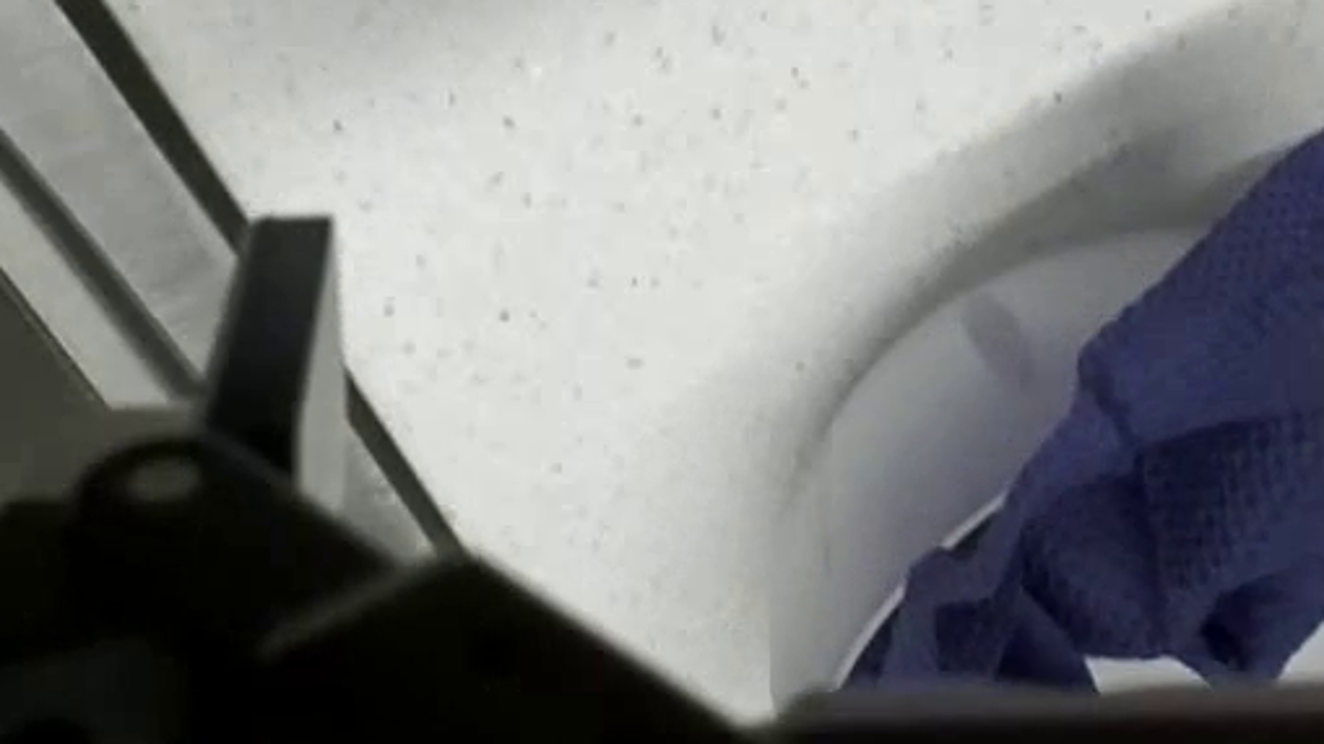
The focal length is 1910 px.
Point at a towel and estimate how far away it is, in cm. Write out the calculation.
Position in the image: (1218, 430)
Edge pixels: (1078, 371), (1319, 623)
Span in pixels = sqrt((1319 - 1078)^2 + (623 - 371)^2) = 349 px
True span: about 7.4 cm
Depth = focal length * true span / span in pixels = 1910 * 7.4 / 349 = 40.5 cm
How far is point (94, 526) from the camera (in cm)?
11.2
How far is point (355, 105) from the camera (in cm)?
40.7
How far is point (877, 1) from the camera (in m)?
0.421
